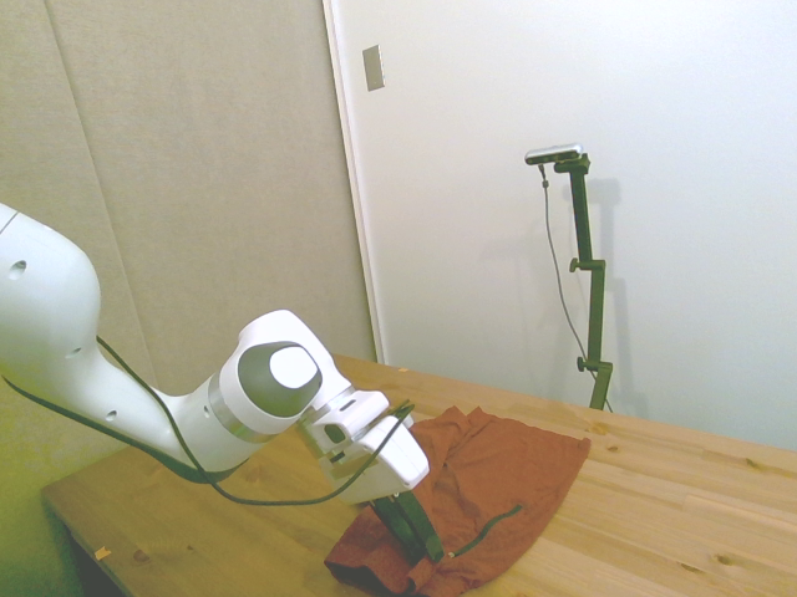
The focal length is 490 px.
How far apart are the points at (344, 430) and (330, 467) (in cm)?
14.5
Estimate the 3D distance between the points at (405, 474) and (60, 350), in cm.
32.7
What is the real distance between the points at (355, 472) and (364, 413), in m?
0.102
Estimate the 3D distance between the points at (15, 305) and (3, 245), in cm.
4.3
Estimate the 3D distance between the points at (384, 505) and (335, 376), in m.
0.169
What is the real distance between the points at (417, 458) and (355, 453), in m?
0.079
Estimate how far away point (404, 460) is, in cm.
50.5
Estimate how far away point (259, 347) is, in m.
0.498
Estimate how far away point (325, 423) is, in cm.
54.1
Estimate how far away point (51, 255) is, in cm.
36.6
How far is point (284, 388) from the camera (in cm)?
47.9
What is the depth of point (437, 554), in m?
0.559
